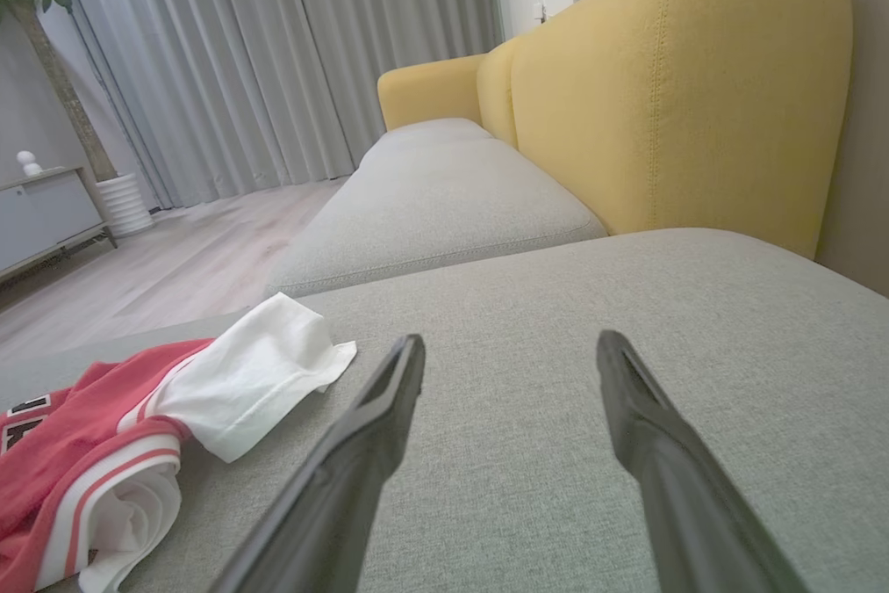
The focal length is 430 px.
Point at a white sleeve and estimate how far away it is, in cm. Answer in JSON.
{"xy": [271, 361], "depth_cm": 27.4}
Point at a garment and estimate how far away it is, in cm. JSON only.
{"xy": [60, 490], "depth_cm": 18.4}
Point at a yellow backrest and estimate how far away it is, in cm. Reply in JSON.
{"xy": [677, 84], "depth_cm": 53.8}
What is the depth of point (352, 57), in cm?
317.0
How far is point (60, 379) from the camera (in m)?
0.371
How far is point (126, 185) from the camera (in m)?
2.653
